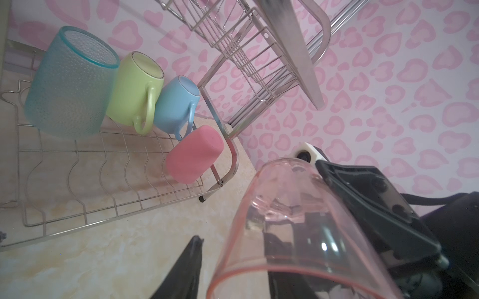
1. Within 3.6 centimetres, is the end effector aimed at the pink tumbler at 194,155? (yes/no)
No.
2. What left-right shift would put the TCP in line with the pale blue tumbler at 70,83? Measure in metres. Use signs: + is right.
-0.182
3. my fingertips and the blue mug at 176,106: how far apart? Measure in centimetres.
30.5
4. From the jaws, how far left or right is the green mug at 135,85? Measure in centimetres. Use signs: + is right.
-15.4
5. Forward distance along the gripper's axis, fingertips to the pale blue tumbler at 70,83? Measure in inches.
5.6
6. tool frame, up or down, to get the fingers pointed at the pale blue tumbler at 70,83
up
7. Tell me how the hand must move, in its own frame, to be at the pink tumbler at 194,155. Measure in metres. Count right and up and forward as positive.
-0.067, -0.056, 0.203
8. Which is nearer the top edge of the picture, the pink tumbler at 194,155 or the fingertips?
The pink tumbler at 194,155.
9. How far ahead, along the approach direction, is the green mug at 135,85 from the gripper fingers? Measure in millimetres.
225
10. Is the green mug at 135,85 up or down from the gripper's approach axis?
up
